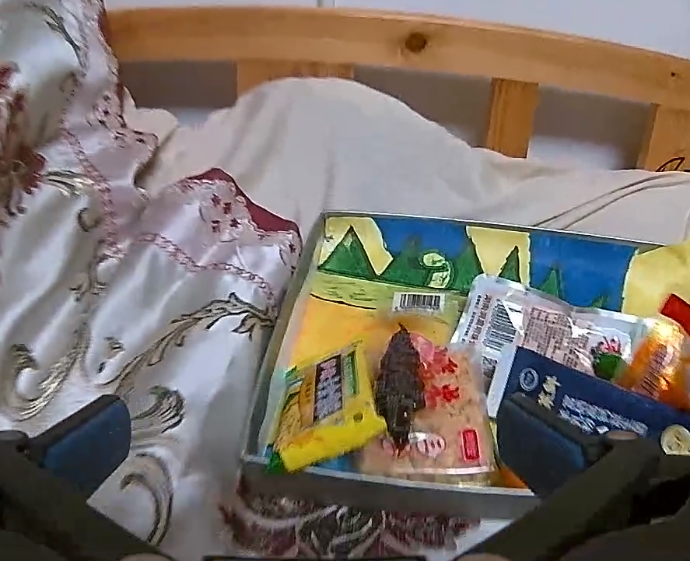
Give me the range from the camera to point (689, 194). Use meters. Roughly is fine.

It's about 0.49m away.

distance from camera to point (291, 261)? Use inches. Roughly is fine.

16in, roughly.

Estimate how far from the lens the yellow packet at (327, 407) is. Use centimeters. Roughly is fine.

27cm from the camera.

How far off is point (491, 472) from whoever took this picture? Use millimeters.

Depth: 278mm.

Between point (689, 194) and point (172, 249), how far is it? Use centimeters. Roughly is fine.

The distance is about 48cm.

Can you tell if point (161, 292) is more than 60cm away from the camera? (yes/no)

no

